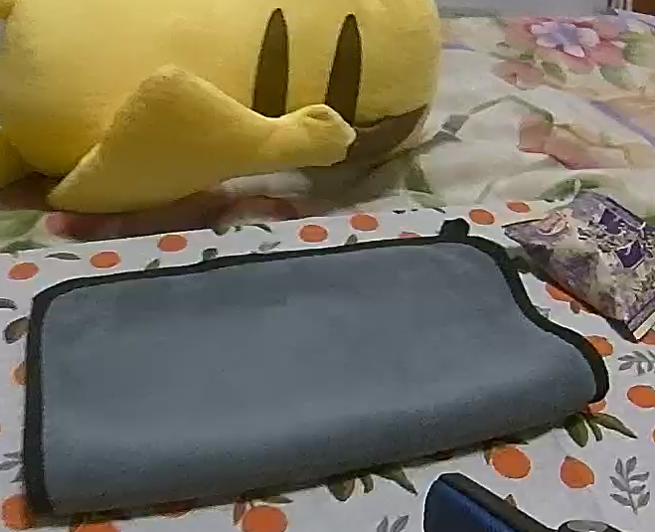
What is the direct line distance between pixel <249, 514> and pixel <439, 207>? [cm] about 37cm
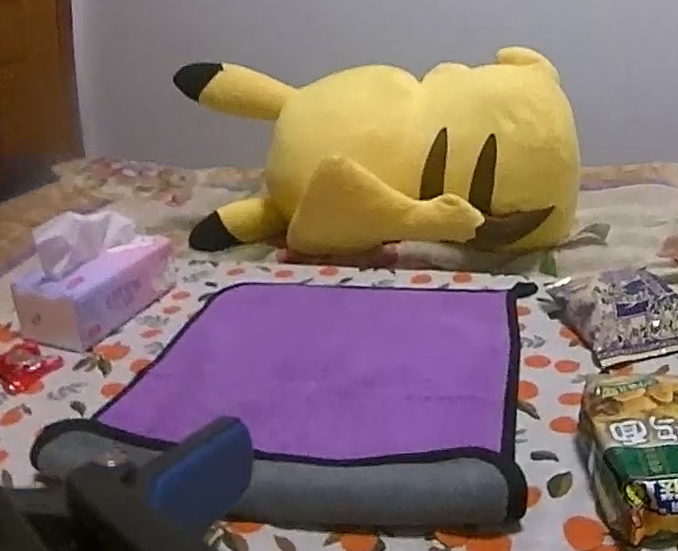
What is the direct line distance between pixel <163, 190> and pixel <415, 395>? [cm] about 76cm
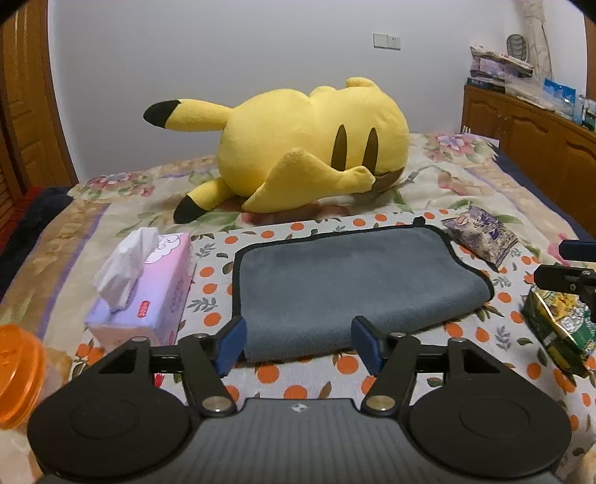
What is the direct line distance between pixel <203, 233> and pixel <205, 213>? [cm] about 8cm
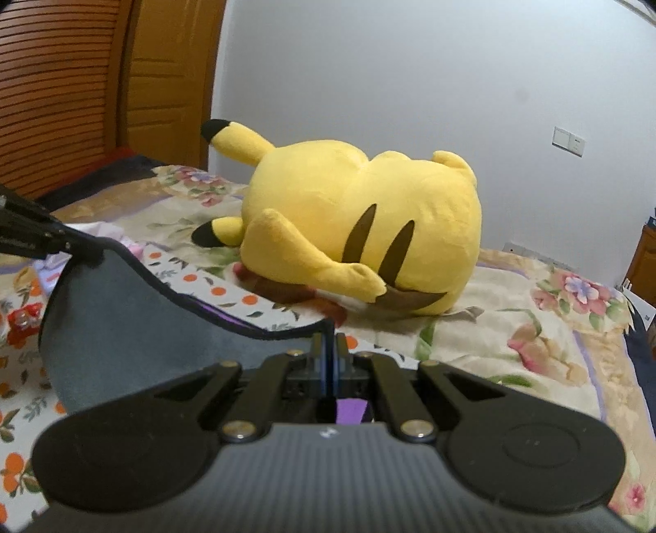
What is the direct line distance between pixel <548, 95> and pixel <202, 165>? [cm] about 200cm
